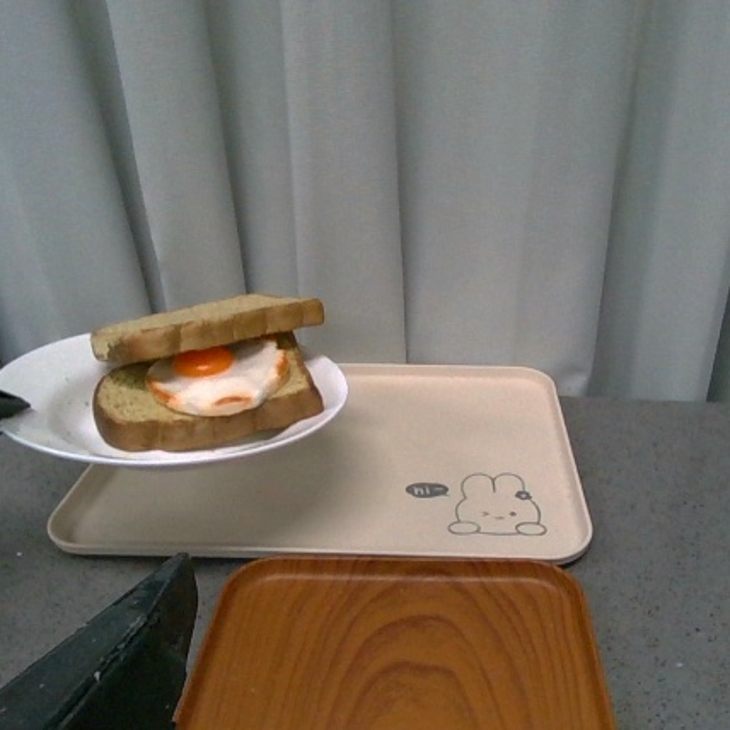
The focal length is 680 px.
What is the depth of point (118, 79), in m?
0.547
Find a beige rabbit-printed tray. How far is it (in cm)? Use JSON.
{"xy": [442, 461], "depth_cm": 54.8}
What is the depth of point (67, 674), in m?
0.073
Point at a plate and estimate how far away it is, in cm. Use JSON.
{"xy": [58, 374], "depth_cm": 46.2}
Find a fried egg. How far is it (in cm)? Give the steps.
Position in the image: (229, 379)
Endpoints: (153, 392), (286, 369)
Apparent span = sqrt((286 - 153)^2 + (392 - 369)^2) = 135 px
True span: about 8.0 cm
Distance from the camera = focal length * true span / apparent span = 680 * 8.0 / 135 = 40.3 cm
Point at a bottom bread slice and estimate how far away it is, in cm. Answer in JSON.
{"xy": [135, 422], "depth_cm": 38.3}
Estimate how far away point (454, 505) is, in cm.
50.2
